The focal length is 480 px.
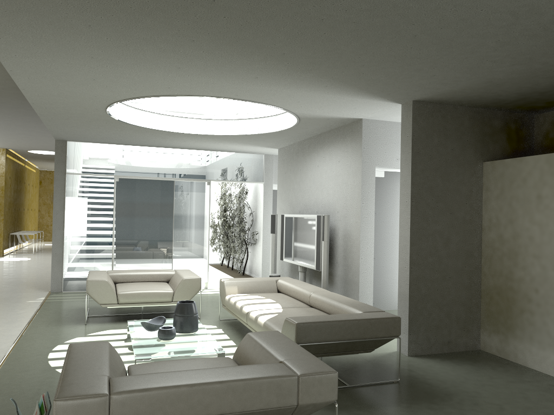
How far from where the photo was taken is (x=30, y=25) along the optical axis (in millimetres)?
3257

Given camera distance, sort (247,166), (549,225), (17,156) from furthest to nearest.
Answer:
1. (17,156)
2. (247,166)
3. (549,225)

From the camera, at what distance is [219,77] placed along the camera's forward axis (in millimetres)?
4393

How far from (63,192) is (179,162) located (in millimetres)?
2137

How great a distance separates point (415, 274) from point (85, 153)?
20.7 feet

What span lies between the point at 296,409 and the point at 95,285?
4225 mm

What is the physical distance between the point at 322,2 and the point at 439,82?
201cm

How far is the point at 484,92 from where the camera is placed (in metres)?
4.68

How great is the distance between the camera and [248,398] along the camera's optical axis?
2531 millimetres

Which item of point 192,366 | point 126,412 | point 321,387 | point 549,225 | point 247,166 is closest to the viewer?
point 126,412

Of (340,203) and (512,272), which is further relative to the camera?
(340,203)

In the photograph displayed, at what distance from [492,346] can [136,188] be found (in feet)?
21.2

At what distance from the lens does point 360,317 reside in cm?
417

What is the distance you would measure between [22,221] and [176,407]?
17.9m

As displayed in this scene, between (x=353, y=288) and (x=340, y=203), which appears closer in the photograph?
(x=353, y=288)

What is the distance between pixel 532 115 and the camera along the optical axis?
18.5 ft

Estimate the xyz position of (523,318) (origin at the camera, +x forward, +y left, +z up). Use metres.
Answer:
(4.82, -2.47, -1.11)

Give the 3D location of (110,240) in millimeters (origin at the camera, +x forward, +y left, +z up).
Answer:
(8791, 3058, -610)

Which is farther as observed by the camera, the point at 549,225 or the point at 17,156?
the point at 17,156

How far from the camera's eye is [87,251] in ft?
28.4

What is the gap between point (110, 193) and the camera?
8799mm

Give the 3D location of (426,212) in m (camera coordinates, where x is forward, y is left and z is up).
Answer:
(5.13, -1.60, -0.05)

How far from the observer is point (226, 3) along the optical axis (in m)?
2.85
